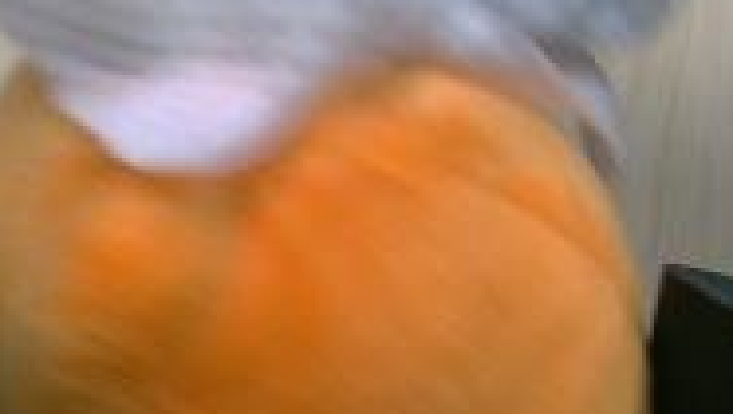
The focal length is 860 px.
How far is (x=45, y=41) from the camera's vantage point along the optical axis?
0.325 ft

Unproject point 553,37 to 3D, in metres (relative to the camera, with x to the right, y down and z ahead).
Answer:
(0.025, -0.023, 0.124)

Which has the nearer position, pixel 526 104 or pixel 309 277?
pixel 309 277

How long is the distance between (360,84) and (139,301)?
0.122 feet

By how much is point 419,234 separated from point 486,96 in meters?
0.023

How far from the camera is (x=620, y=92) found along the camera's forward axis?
1.000 ft

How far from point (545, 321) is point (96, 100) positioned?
56 millimetres

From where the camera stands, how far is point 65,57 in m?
0.100

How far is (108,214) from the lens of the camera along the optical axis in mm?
90

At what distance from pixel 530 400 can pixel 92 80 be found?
6.1cm

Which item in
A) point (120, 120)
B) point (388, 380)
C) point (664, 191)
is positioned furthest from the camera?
point (664, 191)

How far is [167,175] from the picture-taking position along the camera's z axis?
0.094 metres

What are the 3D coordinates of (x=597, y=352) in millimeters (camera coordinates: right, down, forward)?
(22, 14, 88)

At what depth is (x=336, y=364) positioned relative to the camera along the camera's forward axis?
0.073 metres

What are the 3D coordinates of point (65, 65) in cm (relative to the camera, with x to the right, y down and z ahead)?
(-3.6, -1.7, 10.0)

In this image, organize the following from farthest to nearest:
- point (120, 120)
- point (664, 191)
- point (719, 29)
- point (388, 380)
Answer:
point (719, 29) → point (664, 191) → point (120, 120) → point (388, 380)

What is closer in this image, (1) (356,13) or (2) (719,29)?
(1) (356,13)

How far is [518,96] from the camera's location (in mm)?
114

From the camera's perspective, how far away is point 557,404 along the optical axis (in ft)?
0.273

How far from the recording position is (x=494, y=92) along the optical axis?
4.35 inches

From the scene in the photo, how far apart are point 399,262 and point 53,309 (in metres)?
0.037

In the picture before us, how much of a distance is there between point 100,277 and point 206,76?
0.087ft
